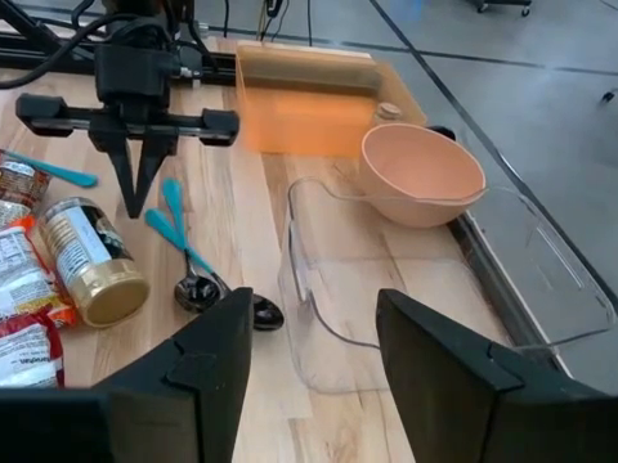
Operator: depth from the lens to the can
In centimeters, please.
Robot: 32.9
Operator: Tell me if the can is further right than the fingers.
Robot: no
